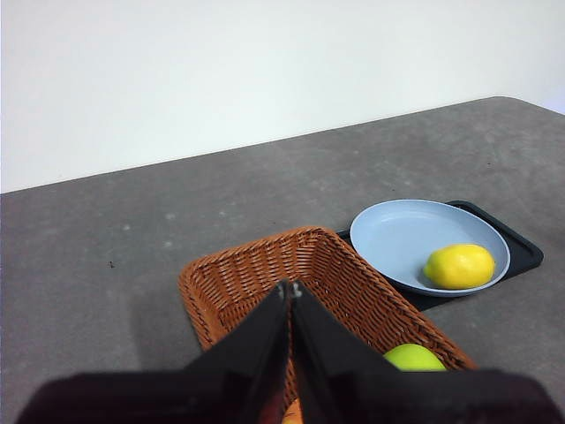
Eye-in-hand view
Identify the yellow lemon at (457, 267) and give its position relative to the camera as x, y, z in cm, using the axes x right, y down, z forward. Answer: (19.0, 6.1, 45.3)
